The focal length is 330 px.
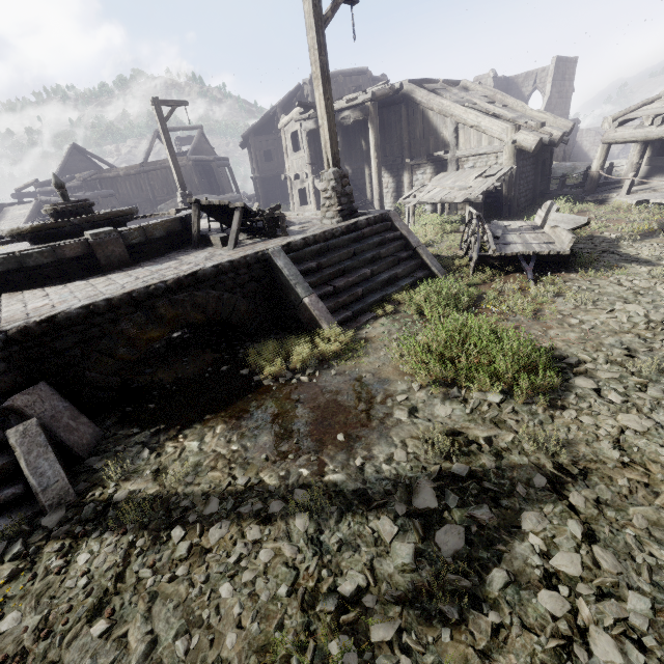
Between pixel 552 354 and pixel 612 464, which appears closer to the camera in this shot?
pixel 612 464

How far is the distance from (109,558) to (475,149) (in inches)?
644

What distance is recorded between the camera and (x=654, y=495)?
282cm

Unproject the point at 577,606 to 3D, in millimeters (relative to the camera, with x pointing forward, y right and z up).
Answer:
(2240, 1656, -1852)

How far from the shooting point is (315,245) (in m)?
7.14

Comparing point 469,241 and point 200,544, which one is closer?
point 200,544

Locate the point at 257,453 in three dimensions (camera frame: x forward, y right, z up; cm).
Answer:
(388, -87, -143)

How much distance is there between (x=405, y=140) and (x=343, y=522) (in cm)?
1694

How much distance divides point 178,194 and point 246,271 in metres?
11.4

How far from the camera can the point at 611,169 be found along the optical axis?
16.3 metres

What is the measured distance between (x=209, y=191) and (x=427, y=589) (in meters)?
37.6

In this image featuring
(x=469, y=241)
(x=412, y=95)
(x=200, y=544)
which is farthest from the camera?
(x=412, y=95)

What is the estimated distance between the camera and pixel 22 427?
148 inches

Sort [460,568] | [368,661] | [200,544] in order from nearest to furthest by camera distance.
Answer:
1. [368,661]
2. [460,568]
3. [200,544]

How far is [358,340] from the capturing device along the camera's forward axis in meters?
5.92

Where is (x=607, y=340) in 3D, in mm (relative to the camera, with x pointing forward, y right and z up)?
(4910, 4074, -130)

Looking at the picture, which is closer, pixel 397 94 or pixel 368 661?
pixel 368 661

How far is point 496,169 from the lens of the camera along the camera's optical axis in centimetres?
1288

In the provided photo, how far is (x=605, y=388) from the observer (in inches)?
158

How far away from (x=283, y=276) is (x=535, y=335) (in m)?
4.45

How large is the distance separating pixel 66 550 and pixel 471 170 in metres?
16.2

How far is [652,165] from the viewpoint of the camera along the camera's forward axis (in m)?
13.3

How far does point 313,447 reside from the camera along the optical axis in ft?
12.6
